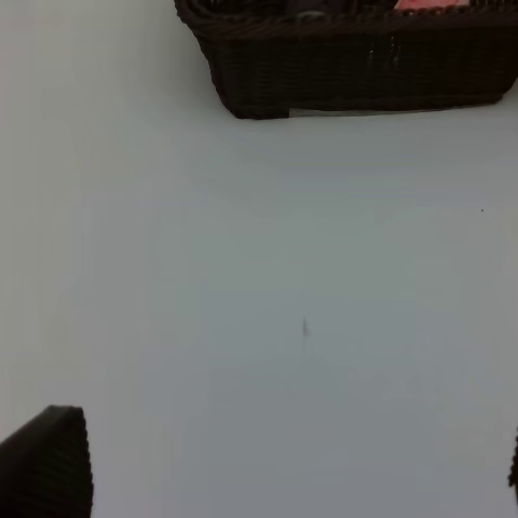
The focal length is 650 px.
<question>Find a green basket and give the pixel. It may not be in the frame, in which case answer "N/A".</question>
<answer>N/A</answer>
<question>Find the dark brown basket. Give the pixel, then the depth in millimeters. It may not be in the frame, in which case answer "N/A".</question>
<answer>[365, 65], 498 millimetres</answer>
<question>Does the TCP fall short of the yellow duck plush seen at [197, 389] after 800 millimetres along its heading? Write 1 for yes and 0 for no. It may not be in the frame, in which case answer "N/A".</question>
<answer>N/A</answer>
